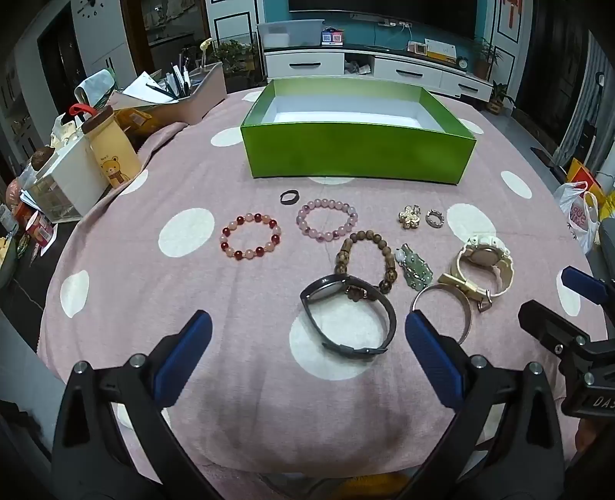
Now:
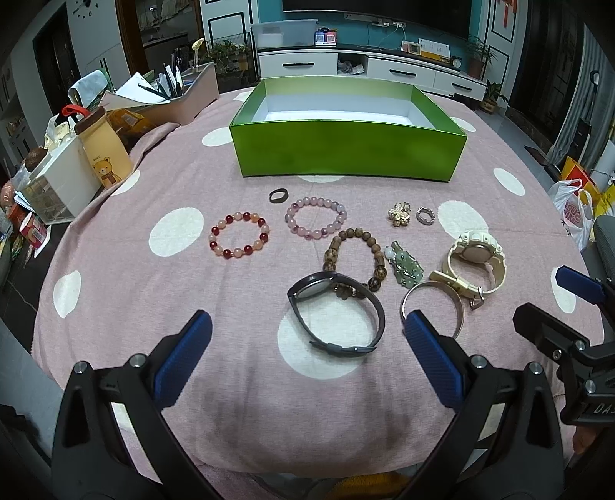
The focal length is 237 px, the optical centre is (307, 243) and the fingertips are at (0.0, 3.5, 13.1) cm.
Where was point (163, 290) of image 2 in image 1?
[174, 291]
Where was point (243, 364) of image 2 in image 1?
[255, 365]
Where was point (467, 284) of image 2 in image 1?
[475, 287]
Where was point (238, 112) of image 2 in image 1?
[249, 113]
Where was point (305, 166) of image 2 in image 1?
[316, 168]
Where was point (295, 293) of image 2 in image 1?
[308, 295]
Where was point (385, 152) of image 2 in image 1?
[395, 154]
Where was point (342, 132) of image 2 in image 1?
[352, 134]
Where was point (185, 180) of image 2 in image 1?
[194, 180]
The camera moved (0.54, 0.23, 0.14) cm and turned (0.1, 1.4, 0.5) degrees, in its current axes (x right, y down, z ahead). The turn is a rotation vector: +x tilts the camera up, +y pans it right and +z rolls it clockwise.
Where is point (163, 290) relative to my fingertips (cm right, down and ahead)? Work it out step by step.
Same point in image 1: (174, 291)
Lens distortion: too large to triangulate
Depth by eye: about 19.2 cm
Right of the camera: about -13.7 cm
Down from the camera: about 4.4 cm
Offset = (right, down, depth) - fingertips = (-13.7, 4.4, 19.2) - (0.0, 3.5, 13.1) = (-13.7, 0.9, 6.1) cm
Between the fingers? no
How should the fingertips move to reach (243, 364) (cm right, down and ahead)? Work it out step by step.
Same point in image 1: (255, 365)
Lens distortion: too large to triangulate
Depth by eye: about 15.6 cm
Right of the camera: about -4.8 cm
Down from the camera: about 9.0 cm
Offset = (right, down, depth) - fingertips = (-4.8, 9.0, 15.6) - (0.0, 3.5, 13.1) = (-4.8, 5.5, 2.5) cm
Between the fingers? no
